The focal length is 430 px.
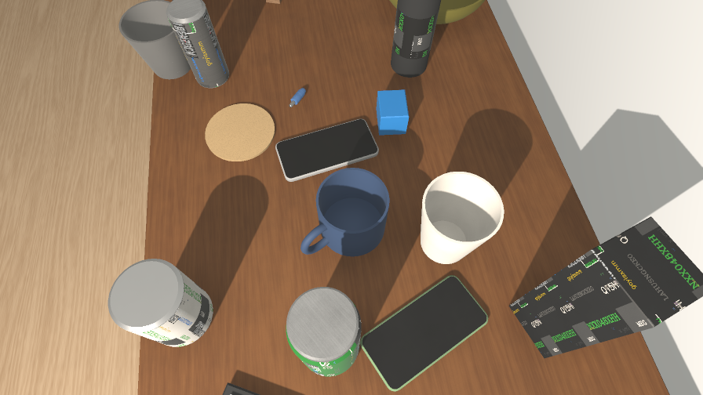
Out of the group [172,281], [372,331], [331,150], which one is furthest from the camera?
[331,150]

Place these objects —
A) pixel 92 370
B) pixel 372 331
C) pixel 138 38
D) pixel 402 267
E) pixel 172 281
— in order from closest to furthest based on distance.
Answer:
pixel 172 281
pixel 372 331
pixel 402 267
pixel 138 38
pixel 92 370

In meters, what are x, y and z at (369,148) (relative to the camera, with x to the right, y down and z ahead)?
(0.026, -0.071, 0.621)

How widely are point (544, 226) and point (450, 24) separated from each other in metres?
0.39

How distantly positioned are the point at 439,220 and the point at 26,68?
1.96m

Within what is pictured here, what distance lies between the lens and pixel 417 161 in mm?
620

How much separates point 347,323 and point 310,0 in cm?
62.1

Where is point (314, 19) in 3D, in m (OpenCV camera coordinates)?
(-0.066, -0.314, 0.753)

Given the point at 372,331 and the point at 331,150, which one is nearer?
the point at 372,331

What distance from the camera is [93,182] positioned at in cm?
151.3

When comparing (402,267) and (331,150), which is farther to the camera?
(331,150)

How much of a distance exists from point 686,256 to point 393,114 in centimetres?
37.3

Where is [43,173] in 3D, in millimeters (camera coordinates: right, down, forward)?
(-1105, -86, 1529)

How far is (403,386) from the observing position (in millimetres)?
479

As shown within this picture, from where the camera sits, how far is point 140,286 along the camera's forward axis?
42.5 centimetres

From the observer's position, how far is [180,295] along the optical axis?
424 millimetres

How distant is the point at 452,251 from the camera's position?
1.594ft

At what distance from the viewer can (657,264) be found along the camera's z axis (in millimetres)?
339

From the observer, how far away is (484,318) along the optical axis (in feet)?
1.68

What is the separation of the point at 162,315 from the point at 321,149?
311 millimetres

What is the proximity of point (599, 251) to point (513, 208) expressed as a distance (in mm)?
246

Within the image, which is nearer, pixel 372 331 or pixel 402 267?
pixel 372 331

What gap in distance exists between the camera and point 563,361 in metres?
0.50
